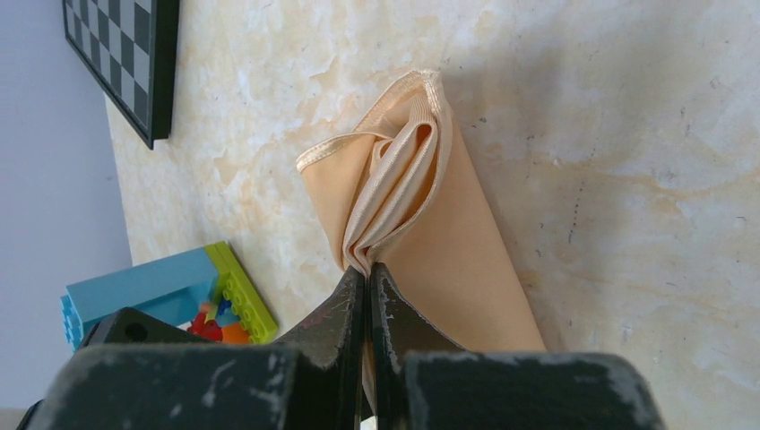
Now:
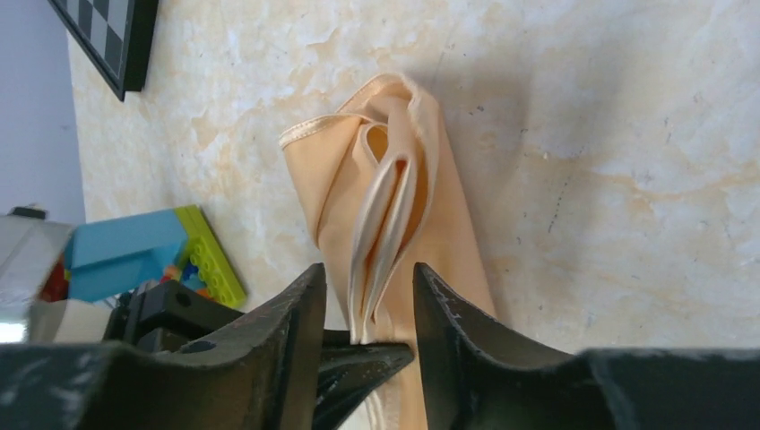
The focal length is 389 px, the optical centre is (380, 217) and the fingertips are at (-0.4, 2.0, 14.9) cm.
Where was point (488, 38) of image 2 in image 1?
[482, 47]
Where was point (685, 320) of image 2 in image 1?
[734, 329]
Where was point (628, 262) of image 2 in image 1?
[661, 269]
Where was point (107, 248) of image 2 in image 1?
[151, 289]
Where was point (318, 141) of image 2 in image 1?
[334, 163]
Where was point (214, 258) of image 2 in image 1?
[245, 292]
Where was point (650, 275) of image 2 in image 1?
[687, 281]
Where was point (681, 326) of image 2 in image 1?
[731, 336]
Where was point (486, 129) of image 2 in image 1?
[491, 140]
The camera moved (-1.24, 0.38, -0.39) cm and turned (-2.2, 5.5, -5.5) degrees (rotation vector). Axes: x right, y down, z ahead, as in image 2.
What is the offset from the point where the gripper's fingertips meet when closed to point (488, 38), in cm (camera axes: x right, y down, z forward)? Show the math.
Same point in image 1: (482, 47)
Lens distortion: small
With the camera's turn undone = (482, 47) rotated by (2.2, -5.5, 5.5) degrees = (461, 42)
Parallax in x = 461 - 488 = -27 px
Pixels from centre = 461 - 380 = 81 px
Depth = (focal length * move right - pixels from centre * move ahead) / parallax = (389 * (-1.24) - 81 * (-0.39)) / (-27) = (-482.36 - (-31.59)) / (-27) = -450.77 / (-27) = 16.7 cm
Right of the camera = (x - centre x) * depth / focal length = (488 - 380) * 16.7 / 389 = 4.6 cm
Down from the camera = (y - centre y) * depth / focal length = (38 - 217) * 16.7 / 389 = -7.7 cm
From the fingertips = (right, down, depth) - fingertips = (4.6, -7.7, 16.7) - (-0.4, 2.0, 14.9) = (5.0, -9.7, 1.8) cm
Between the fingers? no
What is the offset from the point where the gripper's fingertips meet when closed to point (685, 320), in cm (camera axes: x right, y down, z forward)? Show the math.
Same point in image 1: (734, 329)
Lens distortion: small
With the camera's turn undone = (734, 329) rotated by (2.2, -5.5, 5.5) degrees = (657, 334)
Parallax in x = 657 - 685 = -28 px
Pixels from centre = 657 - 380 = 277 px
Depth = (focal length * move right - pixels from centre * move ahead) / parallax = (389 * (-1.24) - 277 * (-0.39)) / (-28) = (-482.36 - (-108.03)) / (-28) = -374.33 / (-28) = 13.4 cm
Right of the camera ~ 10.7 cm
Down from the camera ~ 3.6 cm
From the fingertips = (right, down, depth) - fingertips = (10.7, 3.6, 13.4) - (-0.4, 2.0, 14.9) = (11.1, 1.6, -1.5) cm
Between the fingers? no
